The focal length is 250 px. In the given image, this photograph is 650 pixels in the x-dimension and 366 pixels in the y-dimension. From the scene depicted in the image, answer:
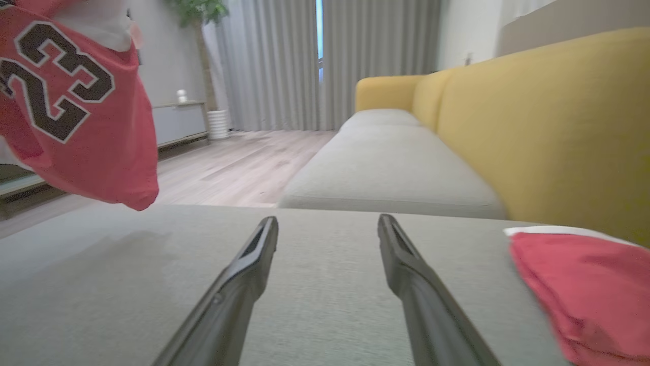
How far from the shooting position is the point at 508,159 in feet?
2.028

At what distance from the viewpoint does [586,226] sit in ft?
1.547

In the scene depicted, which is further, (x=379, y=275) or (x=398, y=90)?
(x=398, y=90)

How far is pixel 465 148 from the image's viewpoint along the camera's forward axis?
3.056 ft

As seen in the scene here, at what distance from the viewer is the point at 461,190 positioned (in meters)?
0.593

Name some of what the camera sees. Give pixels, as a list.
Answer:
- jersey (71,106)

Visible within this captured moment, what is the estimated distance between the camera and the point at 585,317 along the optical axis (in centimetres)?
19.5

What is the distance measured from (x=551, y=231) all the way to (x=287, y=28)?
389.0 cm

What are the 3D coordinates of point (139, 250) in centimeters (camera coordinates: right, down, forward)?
(-26.4, 6.7, 35.0)

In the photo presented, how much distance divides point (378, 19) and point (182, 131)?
2.657 meters

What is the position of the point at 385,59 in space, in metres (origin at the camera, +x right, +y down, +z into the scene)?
(0.774, -1.853, 3.191)

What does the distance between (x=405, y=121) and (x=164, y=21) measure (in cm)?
284.3

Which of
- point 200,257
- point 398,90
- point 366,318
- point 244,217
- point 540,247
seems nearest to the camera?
point 366,318

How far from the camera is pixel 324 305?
246mm

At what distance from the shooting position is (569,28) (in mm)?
842

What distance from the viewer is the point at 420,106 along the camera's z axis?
2.006m

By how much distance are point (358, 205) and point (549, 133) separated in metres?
0.408

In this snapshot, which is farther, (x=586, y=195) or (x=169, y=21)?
(x=169, y=21)
